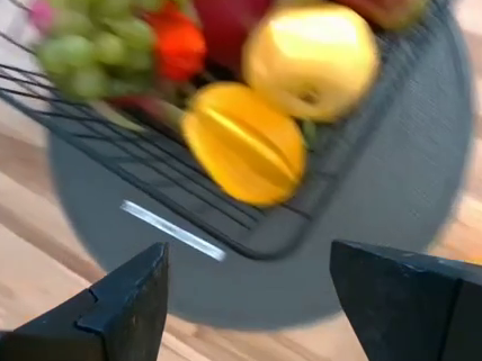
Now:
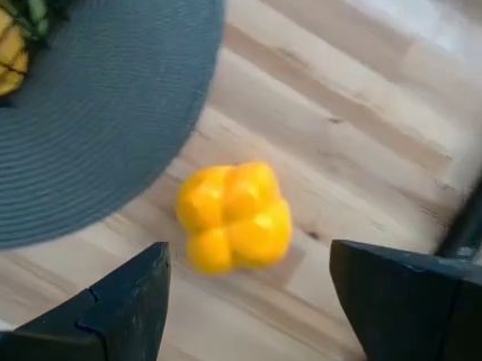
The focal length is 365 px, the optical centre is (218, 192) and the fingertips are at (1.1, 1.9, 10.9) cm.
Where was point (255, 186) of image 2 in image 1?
out of view
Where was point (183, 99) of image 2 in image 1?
[437, 188]
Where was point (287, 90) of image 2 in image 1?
out of view
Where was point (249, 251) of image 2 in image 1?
out of view
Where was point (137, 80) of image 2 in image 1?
[391, 173]
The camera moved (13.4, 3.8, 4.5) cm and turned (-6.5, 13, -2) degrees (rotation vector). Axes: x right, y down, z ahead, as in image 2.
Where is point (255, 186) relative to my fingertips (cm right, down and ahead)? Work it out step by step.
In image 1: out of view, so can't triangulate
Depth by eye ≈ 21.1 cm
Right of the camera = (x - centre x) * depth / focal length = (255 - 218) * 21.1 / 365 = 2.1 cm
Down from the camera = (y - centre y) * depth / focal length = (186 - 192) * 21.1 / 365 = -0.3 cm
From the fingertips = (right, down, depth) - fingertips = (2.1, -0.3, 21.1) - (1.1, 1.9, 10.9) = (1.0, -2.2, 10.2) cm
Would the fingertips close on that exact spot? no
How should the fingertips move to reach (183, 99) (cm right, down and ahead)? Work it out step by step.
In image 1: (437, 188)
Lens distortion: small
Corrected for the turn = (437, 188) rotated by (6.5, -13, 2) degrees = (338, 154)
Disparity in x = 338 - 183 = 155 px
Pixels from centre = 338 - 218 = 120 px
Depth = (focal length * move right - pixels from centre * move ahead) / disparity = (365 * 13.4 - 120 * 4.5) / 155 = (4891 - 540) / 155 = 4351 / 155 = 28.1 cm
Right of the camera = (x - centre x) * depth / focal length = (183 - 218) * 28.1 / 365 = -2.7 cm
Down from the camera = (y - centre y) * depth / focal length = (99 - 192) * 28.1 / 365 = -7.2 cm
From the fingertips = (right, down, depth) - fingertips = (-2.7, -7.2, 28.1) - (1.1, 1.9, 10.9) = (-3.8, -9.1, 17.2) cm
Would the fingertips close on that exact spot? no
